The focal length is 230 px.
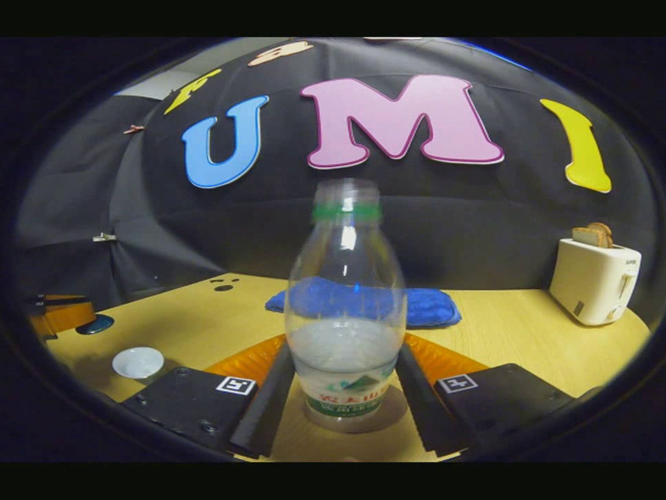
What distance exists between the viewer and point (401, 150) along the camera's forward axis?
0.41 m

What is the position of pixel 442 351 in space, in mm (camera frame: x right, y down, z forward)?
(61, 63, 105)

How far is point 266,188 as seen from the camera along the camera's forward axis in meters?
0.54

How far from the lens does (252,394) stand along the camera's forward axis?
0.224ft

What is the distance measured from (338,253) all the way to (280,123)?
542 millimetres

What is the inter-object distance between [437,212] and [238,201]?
495mm

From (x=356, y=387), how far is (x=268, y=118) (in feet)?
2.07

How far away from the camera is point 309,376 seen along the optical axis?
103 millimetres

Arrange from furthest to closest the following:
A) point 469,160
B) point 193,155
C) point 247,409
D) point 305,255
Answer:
point 193,155 > point 469,160 > point 305,255 > point 247,409

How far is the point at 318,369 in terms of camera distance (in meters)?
0.10

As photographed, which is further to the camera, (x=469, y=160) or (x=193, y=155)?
(x=193, y=155)

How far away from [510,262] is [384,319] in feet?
1.61

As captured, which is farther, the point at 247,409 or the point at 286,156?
the point at 286,156

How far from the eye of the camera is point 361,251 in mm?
98

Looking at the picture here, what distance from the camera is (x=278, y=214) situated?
1.824ft

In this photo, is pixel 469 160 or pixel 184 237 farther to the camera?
pixel 184 237

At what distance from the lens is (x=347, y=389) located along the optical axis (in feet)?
0.32

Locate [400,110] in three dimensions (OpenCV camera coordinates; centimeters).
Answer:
(14.1, -34.7, 39.1)

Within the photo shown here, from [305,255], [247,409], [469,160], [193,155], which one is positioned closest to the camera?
[247,409]

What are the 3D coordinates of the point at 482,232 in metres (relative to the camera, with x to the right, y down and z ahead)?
(0.318, -0.050, 0.413)

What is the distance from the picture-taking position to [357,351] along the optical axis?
3.75 inches

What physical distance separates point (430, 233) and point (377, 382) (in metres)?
0.41

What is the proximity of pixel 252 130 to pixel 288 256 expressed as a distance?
40.1cm
